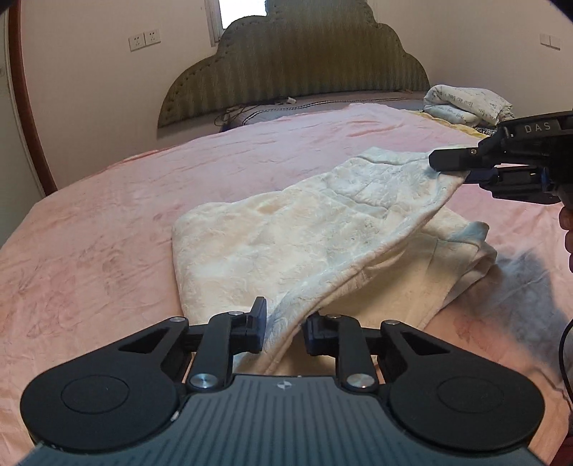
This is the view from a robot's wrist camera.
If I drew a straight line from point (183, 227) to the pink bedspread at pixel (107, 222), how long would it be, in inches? 6.4in or so.
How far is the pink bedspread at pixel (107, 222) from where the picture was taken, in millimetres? About 313mm.
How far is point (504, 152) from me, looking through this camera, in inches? It's roughly 4.4in from the lens.
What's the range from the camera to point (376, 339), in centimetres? Its depth is about 8.9cm.
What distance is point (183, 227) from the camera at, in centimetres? The camera is 24.8cm from point (183, 227).
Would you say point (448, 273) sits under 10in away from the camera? Yes.
